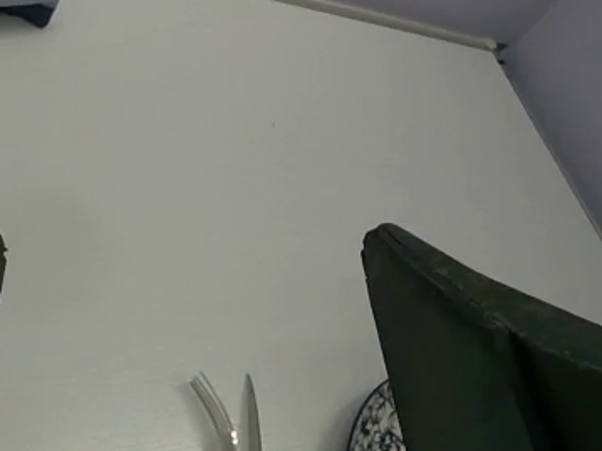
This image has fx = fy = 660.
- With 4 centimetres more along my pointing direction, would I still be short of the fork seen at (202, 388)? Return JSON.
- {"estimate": true}
